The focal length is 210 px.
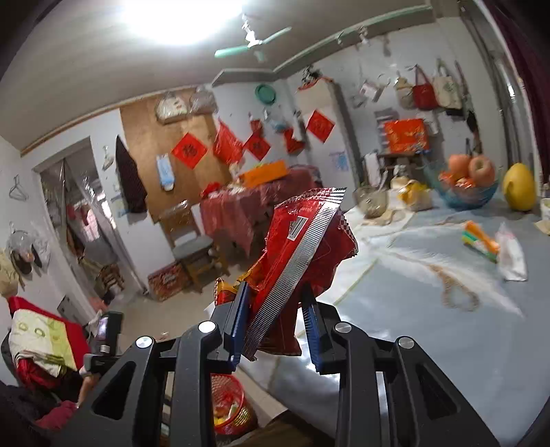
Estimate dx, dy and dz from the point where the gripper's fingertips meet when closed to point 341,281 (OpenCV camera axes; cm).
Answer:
(12.3, 5.5, 25.5)

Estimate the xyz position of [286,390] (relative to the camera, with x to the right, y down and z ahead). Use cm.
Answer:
(1.3, 20.5, 22.0)

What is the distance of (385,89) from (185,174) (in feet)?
8.984

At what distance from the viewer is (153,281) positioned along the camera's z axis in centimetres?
189.1

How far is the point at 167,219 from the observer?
6.733 feet

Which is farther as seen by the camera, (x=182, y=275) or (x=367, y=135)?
(x=367, y=135)

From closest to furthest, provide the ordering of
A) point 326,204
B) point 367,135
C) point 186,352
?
point 186,352, point 326,204, point 367,135

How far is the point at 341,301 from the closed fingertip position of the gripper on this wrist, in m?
0.245

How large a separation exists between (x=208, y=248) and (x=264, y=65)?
8.308 ft

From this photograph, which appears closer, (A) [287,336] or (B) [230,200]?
(A) [287,336]

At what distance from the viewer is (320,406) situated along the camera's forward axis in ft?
0.597

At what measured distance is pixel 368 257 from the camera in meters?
0.428

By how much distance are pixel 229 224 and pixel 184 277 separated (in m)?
0.882

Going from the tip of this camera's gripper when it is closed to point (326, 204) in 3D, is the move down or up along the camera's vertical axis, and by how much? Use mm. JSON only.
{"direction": "up", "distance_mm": 51}

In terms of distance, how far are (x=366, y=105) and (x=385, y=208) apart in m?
2.555

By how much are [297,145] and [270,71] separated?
1307 millimetres

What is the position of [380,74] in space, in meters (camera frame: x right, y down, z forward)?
(1.351, -2.077, 1.932)

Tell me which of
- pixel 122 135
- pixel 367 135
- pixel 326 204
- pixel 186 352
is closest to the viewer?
pixel 186 352

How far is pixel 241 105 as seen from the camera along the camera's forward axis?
2609mm

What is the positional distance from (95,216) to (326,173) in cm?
309.6

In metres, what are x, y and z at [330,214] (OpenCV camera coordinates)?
(0.026, -0.009, 0.099)

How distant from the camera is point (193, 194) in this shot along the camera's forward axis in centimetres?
228.5

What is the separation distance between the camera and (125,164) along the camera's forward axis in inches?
66.39

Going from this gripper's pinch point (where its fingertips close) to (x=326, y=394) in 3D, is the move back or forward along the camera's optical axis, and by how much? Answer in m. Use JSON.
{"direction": "forward", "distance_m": 0.057}

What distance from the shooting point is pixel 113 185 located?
167.5 cm

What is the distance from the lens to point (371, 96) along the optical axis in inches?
86.30

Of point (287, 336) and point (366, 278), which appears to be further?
point (366, 278)
